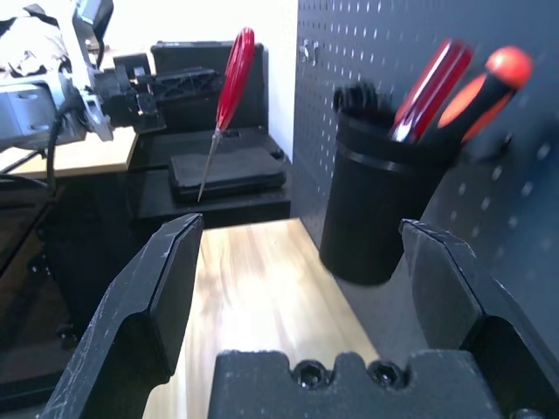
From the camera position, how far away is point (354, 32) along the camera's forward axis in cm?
40.3

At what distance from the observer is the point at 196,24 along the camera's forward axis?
1554mm

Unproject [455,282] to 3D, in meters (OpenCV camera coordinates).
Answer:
(0.046, 0.020, 0.089)

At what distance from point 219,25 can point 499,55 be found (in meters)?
1.619

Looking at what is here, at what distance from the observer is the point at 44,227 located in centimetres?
82.8

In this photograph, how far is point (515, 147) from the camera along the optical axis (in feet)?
0.723

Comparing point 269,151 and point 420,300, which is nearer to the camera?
point 420,300

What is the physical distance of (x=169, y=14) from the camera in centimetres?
152.5

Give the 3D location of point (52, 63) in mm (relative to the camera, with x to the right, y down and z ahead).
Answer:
(-779, -502, 1210)

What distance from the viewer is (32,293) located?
4.292 feet

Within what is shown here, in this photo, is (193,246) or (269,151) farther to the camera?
(269,151)

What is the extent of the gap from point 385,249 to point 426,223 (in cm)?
9.7

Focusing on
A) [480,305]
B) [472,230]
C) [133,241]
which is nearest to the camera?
[480,305]

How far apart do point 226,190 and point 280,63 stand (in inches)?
21.52

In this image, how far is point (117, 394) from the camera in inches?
2.81

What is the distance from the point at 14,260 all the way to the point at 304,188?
4.635ft

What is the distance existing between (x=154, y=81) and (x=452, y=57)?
0.764 feet

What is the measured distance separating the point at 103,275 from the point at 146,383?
0.958m

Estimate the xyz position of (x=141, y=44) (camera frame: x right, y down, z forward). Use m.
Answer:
(-0.606, -0.730, 1.561)

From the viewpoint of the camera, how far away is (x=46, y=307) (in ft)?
4.074

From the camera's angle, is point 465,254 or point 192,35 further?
point 192,35

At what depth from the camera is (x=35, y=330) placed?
3.773ft

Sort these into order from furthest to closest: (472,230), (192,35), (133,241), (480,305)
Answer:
(192,35) → (133,241) → (472,230) → (480,305)
